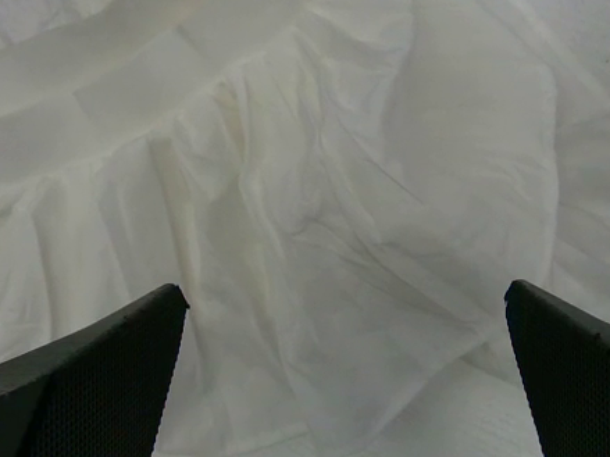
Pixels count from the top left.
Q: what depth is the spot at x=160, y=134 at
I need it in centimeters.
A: approximately 25.0 cm
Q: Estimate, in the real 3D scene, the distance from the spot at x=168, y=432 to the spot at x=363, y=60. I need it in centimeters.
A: approximately 22.0 cm
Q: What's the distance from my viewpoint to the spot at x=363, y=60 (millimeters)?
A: approximately 213 mm
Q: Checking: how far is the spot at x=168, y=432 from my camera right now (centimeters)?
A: approximately 30.3 cm
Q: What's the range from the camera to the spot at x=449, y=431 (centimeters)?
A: approximately 27.5 cm
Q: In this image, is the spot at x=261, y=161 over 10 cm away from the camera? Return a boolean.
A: true
